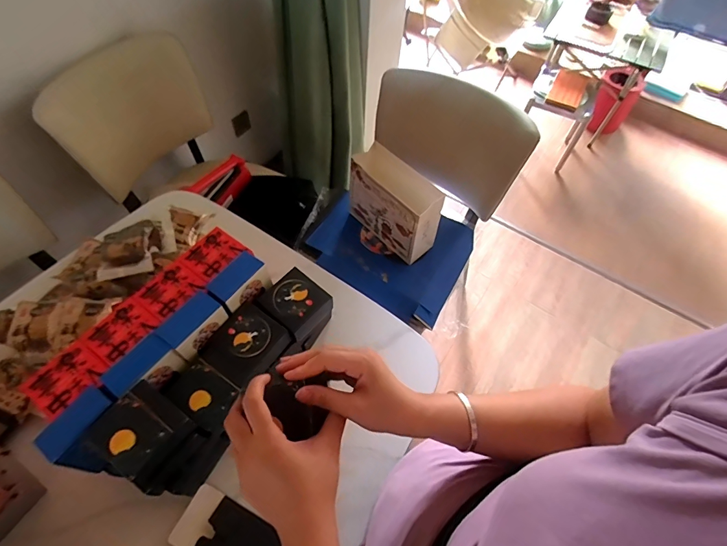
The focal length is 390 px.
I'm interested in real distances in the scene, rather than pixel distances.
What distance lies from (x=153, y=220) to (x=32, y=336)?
0.28 meters

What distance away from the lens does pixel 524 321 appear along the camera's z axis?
1.52 meters

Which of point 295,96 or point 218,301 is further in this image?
point 295,96

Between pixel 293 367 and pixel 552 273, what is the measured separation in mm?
1473

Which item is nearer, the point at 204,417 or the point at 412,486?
the point at 412,486

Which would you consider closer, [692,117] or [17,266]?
[17,266]

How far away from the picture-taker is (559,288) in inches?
62.16

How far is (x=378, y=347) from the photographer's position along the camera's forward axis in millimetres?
745

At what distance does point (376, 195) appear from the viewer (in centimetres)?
102.4

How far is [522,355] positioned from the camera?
4.750ft

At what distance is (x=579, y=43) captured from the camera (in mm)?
1717

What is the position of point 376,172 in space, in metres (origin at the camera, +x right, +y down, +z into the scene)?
(0.034, -0.268, 1.047)

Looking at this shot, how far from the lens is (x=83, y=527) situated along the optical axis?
1.922ft

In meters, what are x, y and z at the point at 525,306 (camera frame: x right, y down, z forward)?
(0.641, 0.132, 1.553)

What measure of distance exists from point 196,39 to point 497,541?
70.29 inches

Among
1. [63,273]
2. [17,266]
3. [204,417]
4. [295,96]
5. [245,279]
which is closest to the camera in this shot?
[204,417]

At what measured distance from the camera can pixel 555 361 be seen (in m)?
1.44

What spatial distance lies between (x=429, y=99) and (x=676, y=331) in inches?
50.82

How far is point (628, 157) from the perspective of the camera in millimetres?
1879

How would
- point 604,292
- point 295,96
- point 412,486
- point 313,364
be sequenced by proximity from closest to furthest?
point 313,364, point 412,486, point 295,96, point 604,292

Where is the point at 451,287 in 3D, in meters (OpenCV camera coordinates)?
(0.254, 0.042, 1.131)

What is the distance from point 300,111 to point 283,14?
0.30 metres

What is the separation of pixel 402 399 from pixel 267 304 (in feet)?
1.01
